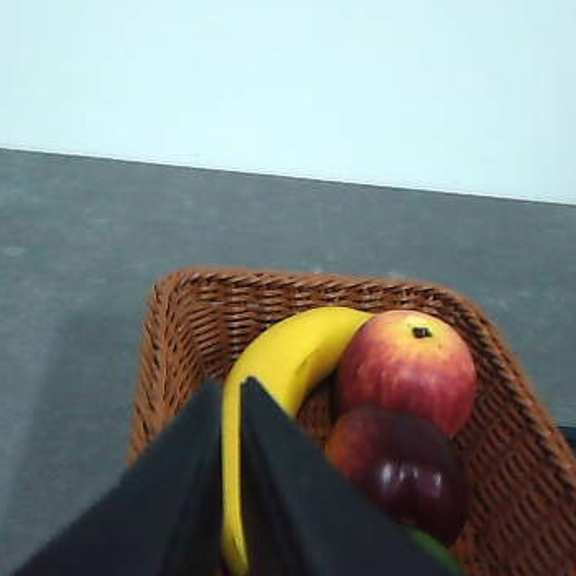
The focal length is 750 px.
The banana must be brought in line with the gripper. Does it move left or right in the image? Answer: left
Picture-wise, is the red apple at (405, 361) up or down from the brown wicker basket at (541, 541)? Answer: up
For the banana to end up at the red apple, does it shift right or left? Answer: right
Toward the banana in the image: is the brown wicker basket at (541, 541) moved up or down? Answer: up
